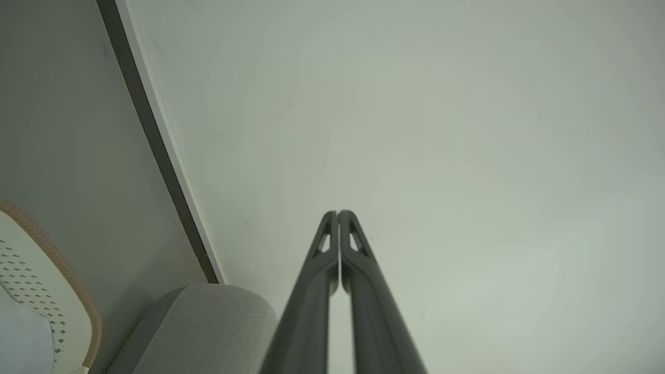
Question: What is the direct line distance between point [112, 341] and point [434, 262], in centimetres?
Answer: Best guess: 91.4 centimetres.

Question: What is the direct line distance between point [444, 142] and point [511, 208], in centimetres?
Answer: Best guess: 31.4 centimetres.

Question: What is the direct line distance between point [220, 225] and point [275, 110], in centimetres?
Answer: Best guess: 42.6 centimetres.

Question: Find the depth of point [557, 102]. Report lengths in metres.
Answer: That's 0.570 metres.

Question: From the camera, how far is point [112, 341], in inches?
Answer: Its depth is about 21.7 inches.

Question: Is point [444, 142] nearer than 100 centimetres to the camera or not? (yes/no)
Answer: Yes

